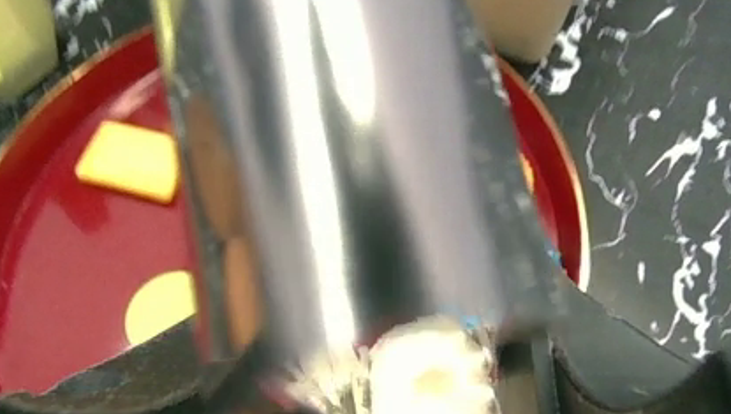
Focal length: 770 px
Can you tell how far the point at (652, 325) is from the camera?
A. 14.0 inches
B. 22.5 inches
A
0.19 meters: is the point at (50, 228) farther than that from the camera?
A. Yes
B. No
A
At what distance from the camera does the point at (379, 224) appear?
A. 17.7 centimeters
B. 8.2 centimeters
B
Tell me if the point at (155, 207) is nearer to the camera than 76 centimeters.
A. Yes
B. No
A
